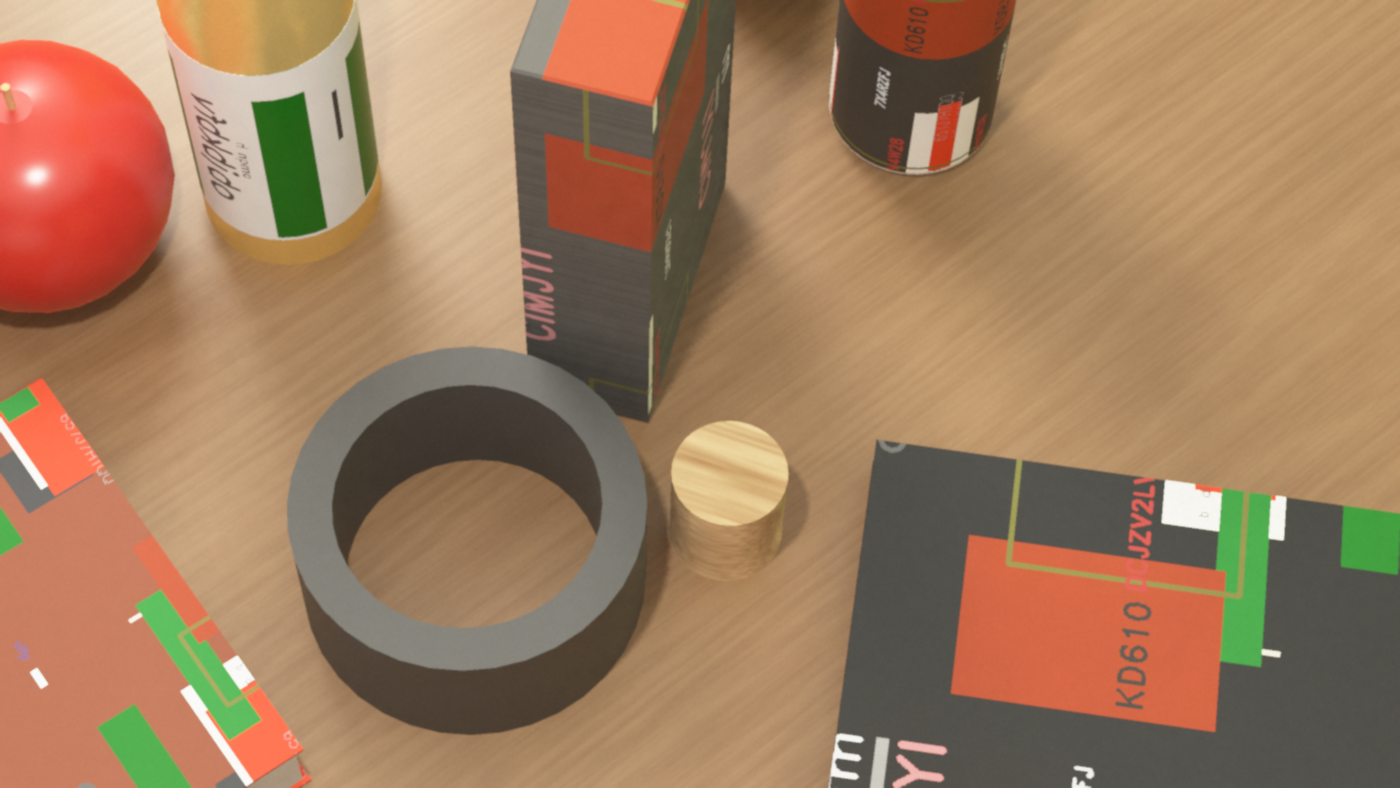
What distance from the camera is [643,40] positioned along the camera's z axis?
29.40 inches

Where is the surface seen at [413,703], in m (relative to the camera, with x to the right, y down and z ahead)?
(-0.081, 0.087, 0.828)

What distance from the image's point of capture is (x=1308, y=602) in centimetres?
85.2

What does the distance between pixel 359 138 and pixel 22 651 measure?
182 mm

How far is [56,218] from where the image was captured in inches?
33.38

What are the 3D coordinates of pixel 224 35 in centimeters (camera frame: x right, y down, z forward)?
(-13.1, -9.9, 80.7)

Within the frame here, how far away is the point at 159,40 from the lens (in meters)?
0.954

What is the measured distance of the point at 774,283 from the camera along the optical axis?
91.6 centimetres

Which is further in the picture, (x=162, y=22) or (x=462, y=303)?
(x=462, y=303)

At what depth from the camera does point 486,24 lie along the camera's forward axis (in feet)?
3.148

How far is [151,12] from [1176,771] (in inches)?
16.21

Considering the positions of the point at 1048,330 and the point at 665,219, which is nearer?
the point at 665,219

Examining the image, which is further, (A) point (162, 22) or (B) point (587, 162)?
(A) point (162, 22)

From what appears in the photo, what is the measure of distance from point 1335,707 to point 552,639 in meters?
0.225

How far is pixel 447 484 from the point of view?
88.0 centimetres

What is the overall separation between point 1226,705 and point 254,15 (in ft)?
1.100

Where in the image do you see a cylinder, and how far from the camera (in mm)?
[727,500], 838 mm

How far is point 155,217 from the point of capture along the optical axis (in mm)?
874
